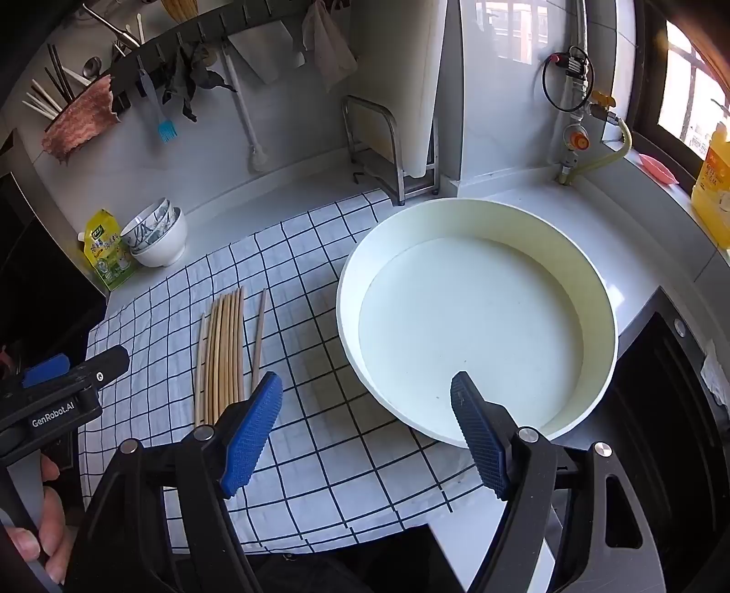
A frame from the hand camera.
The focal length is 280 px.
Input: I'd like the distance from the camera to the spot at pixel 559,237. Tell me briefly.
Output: The z-distance from the camera to the spot at pixel 559,237 is 27.1 cm.
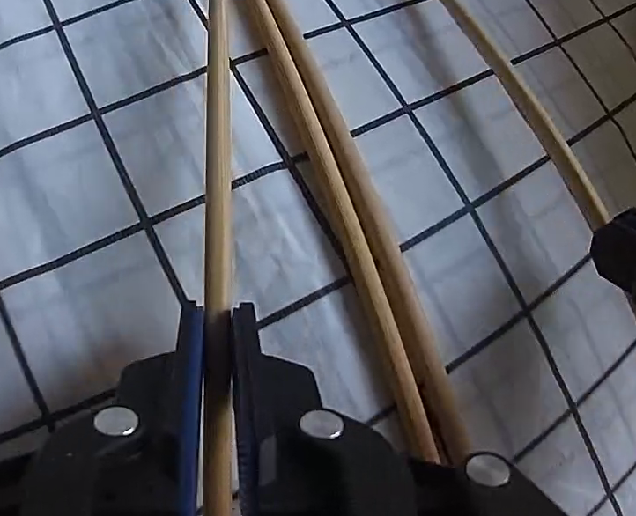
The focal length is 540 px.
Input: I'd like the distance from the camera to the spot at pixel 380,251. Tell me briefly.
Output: The z-distance from the camera to the spot at pixel 380,251 is 15.7 cm.
